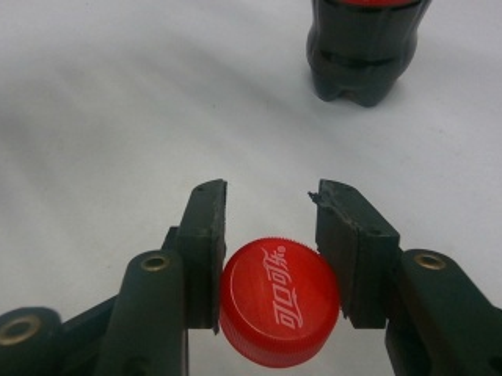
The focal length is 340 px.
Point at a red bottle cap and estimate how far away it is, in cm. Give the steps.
Position in the image: (280, 301)
Edge pixels: (221, 303), (339, 303)
Span in the image = 339 - 221 = 118 px
True span ~ 2.8 cm
Depth = focal length * true span / span in the image = 340 * 2.8 / 118 = 8.1 cm
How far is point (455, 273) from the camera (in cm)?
6.5
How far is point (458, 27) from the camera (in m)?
0.25
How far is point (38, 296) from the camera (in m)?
0.16
